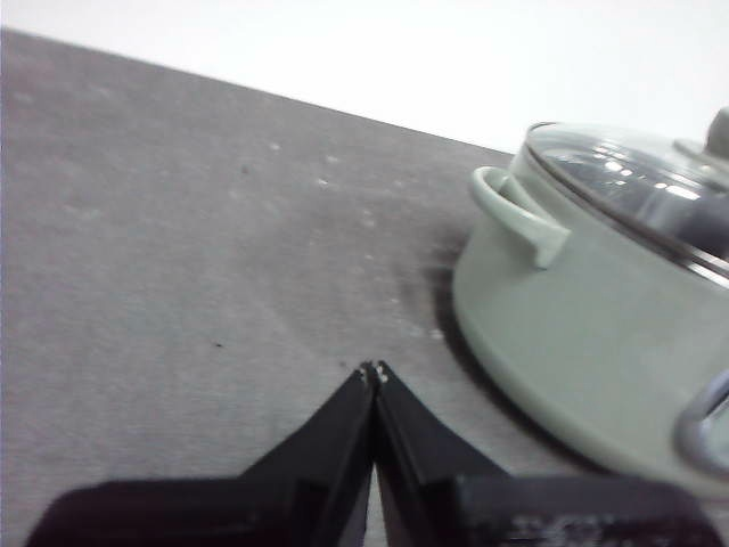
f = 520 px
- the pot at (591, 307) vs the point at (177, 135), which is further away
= point at (177, 135)
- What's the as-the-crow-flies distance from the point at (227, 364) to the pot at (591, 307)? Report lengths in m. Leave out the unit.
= 0.201
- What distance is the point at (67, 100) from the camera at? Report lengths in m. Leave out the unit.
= 0.517
